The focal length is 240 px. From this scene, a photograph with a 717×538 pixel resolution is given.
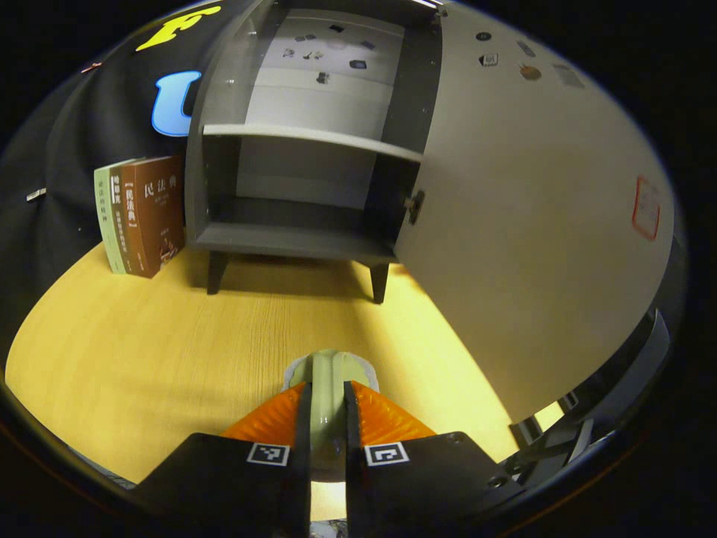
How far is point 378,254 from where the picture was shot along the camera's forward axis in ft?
1.328

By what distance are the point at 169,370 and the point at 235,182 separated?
488mm

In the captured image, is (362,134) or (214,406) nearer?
(214,406)

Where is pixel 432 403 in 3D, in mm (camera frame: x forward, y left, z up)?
(296, -120, -225)

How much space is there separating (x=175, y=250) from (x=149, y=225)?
12.7 centimetres

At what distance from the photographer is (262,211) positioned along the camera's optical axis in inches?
17.63

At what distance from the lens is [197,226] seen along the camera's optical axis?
12.05 inches

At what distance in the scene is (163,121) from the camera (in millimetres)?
405

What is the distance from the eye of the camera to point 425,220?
1.137 ft

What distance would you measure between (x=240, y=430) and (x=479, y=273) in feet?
0.859

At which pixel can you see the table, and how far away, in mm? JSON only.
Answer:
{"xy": [149, 351], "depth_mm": 218}

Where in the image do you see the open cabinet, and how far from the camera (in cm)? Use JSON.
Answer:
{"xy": [298, 179], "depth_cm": 54.6}

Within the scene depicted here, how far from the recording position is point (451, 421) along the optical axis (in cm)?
26.7

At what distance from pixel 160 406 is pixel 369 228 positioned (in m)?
0.513

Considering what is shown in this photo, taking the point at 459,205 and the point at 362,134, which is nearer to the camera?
the point at 459,205

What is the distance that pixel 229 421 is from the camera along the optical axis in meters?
0.191

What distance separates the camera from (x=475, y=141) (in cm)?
23.5

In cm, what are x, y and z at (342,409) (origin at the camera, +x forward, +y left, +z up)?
(10.2, 0.5, -8.0)
